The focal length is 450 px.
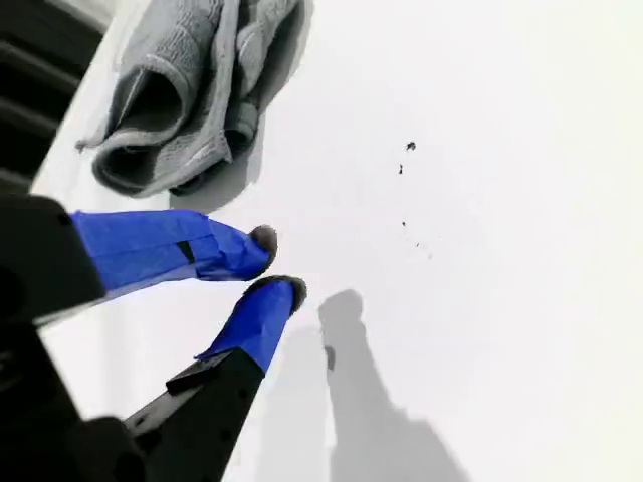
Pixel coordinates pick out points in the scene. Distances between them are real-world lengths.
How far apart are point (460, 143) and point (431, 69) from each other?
1.42 inches

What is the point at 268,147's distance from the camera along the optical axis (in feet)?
0.738

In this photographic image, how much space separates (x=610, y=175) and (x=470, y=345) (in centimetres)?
5.3

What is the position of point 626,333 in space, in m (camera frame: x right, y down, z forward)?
(0.063, 0.019, 0.095)

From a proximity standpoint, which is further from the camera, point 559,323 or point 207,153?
point 207,153

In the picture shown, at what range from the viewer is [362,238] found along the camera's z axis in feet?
0.523

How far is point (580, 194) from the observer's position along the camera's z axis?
0.111m

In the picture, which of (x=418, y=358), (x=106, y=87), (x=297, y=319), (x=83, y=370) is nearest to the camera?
(x=418, y=358)

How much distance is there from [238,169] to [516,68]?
14.7 cm

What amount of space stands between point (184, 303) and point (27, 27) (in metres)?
2.299

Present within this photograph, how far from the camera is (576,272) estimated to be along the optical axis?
106 millimetres

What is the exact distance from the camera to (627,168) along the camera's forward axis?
105mm

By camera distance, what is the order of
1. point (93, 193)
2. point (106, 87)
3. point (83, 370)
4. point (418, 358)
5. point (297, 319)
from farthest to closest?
point (106, 87), point (93, 193), point (83, 370), point (297, 319), point (418, 358)

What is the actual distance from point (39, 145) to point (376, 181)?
2608mm

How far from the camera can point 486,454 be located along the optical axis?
107 mm

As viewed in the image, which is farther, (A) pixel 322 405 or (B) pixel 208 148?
(B) pixel 208 148

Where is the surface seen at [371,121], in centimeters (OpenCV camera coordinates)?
(1.8, -4.6, 17.6)

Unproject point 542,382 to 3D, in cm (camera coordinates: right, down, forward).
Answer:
(4.9, 3.2, 10.3)

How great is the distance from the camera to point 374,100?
179 millimetres

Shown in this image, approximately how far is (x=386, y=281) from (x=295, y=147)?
9.0 centimetres

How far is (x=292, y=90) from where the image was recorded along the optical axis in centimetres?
22.6

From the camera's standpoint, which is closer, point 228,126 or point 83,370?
point 228,126

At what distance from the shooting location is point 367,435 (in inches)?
5.25
